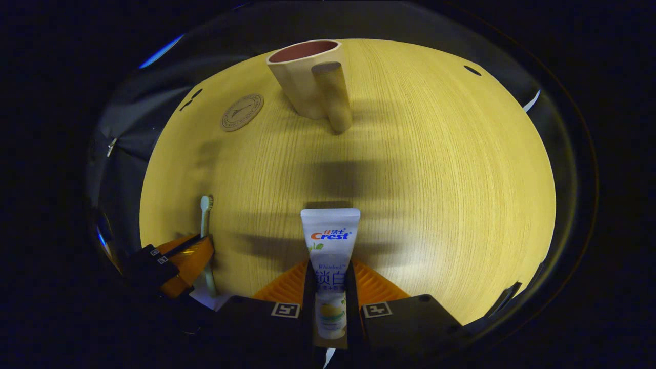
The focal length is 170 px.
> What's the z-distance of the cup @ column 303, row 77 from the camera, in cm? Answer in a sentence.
Measured from the camera, the cup @ column 303, row 77 is 11.7 cm away.
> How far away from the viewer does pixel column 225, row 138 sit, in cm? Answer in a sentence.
The distance from the camera to pixel column 225, row 138 is 22.3 cm.
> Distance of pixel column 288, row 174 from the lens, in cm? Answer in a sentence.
The estimated depth of pixel column 288, row 174 from the camera is 17.9 cm.
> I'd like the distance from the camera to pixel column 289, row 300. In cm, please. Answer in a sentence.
The depth of pixel column 289, row 300 is 7.5 cm.
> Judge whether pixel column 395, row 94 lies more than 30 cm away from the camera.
no
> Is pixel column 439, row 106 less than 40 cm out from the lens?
yes
